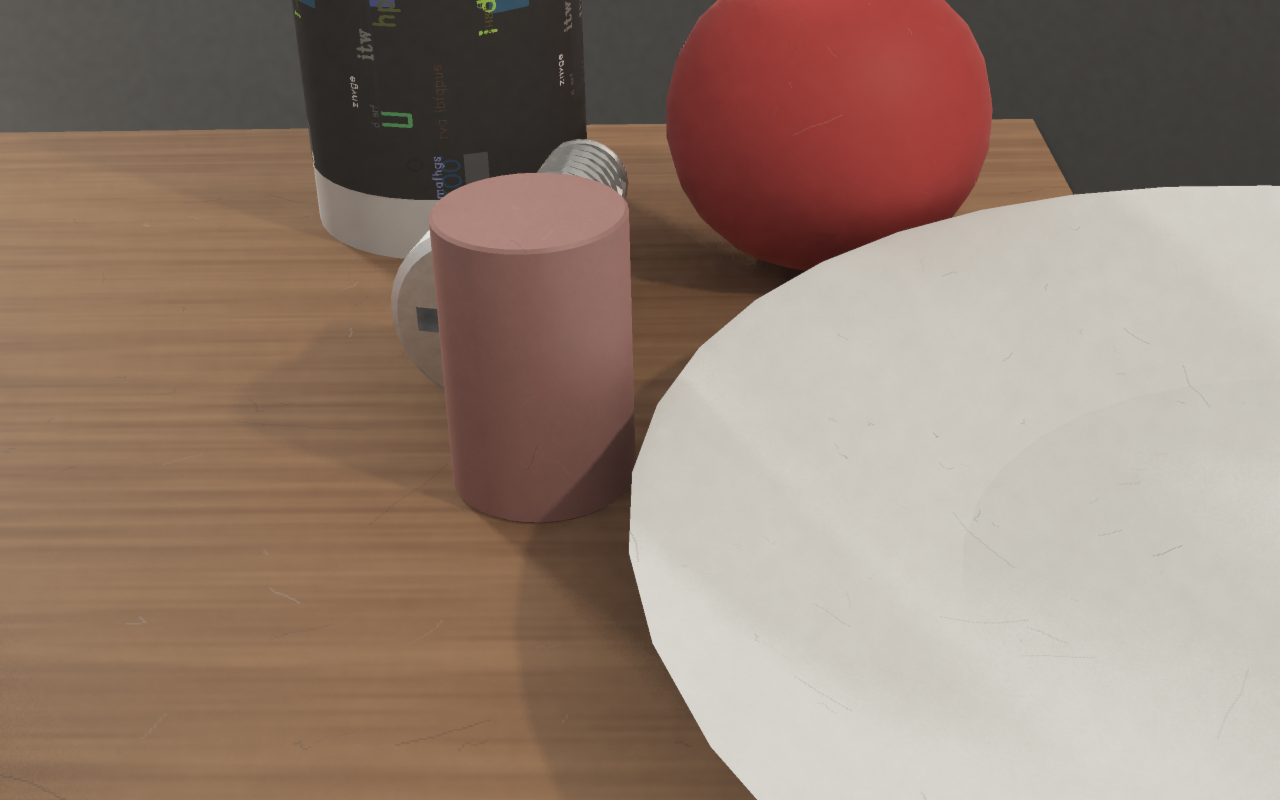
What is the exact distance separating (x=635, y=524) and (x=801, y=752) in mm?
51

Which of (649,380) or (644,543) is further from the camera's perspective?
(649,380)

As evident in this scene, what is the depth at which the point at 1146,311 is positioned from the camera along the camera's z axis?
0.323 meters

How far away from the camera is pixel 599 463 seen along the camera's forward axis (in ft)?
0.916

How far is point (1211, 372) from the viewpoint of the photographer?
0.312 metres

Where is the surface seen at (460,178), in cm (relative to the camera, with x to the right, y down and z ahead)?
(-4.0, -5.0, 36.6)

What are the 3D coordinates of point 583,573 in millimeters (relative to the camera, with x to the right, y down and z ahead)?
(-9, 29, 269)

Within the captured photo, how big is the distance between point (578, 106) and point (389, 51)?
51mm

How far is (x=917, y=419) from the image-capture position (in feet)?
0.954

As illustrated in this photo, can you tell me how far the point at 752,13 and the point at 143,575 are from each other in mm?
164

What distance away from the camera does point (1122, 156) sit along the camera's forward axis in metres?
0.426

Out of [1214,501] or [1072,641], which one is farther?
[1214,501]

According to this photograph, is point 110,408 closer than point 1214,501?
No

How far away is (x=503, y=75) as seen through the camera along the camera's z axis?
1.175 feet

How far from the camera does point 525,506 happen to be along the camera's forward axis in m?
0.279

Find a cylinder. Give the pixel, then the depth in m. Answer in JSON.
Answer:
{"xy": [536, 344], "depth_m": 0.264}

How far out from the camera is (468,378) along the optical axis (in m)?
0.271
